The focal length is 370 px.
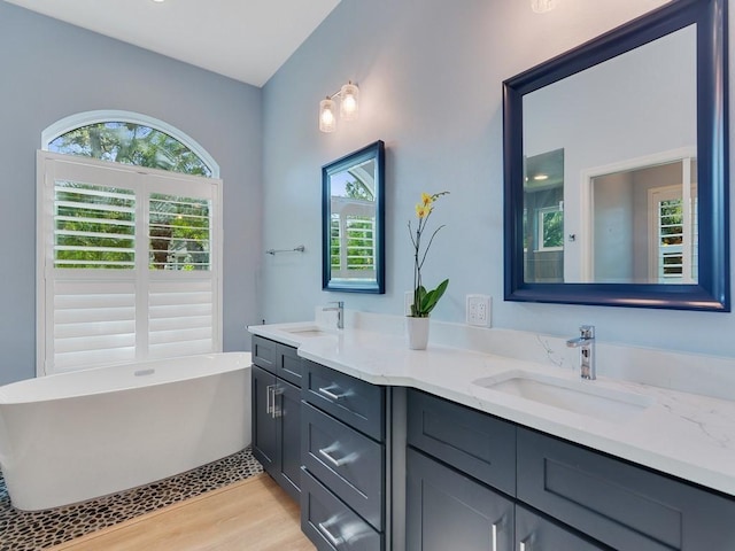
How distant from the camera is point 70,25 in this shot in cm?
255

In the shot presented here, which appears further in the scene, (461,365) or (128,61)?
(128,61)

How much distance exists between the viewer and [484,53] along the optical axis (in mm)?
1492

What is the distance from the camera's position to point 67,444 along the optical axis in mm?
1858

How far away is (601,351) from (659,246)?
0.35 m

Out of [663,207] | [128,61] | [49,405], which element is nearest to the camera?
[663,207]

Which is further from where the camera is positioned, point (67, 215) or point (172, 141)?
point (172, 141)

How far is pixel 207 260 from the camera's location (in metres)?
3.15

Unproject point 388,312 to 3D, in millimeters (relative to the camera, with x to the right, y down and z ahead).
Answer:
(115, 202, 1983)

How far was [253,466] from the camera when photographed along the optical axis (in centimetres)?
231

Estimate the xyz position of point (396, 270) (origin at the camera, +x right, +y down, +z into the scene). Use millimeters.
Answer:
(153, -27, 1919)

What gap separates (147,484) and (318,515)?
3.98 feet

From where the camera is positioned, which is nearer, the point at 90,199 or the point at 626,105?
the point at 626,105

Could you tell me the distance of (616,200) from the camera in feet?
3.72

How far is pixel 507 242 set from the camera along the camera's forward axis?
138 centimetres

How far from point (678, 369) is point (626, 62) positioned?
90cm

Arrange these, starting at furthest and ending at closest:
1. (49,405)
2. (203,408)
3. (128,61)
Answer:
(128,61)
(203,408)
(49,405)

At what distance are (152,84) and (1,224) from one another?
1441 millimetres

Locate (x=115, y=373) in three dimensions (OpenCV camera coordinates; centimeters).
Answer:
(-177, 69, 257)

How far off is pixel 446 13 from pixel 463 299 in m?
1.28

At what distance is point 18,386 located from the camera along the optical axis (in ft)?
7.07

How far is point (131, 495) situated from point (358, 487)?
153 cm

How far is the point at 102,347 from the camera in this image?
2.64m
